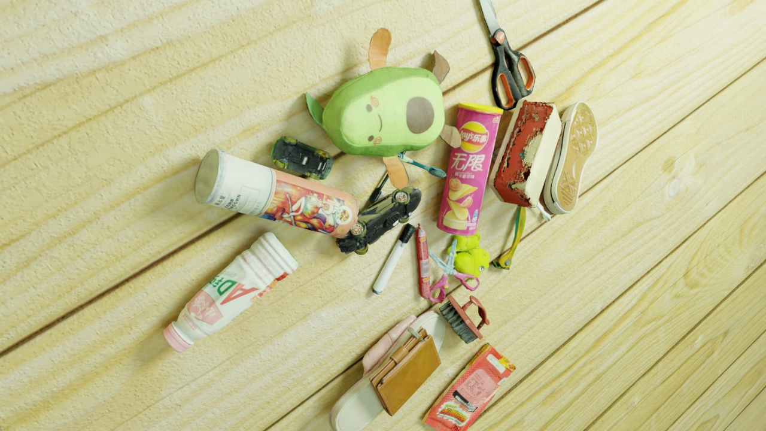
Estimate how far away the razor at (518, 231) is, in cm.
105.6
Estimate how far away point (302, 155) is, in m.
0.737
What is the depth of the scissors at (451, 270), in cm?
98.1
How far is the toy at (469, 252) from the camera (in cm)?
100.1
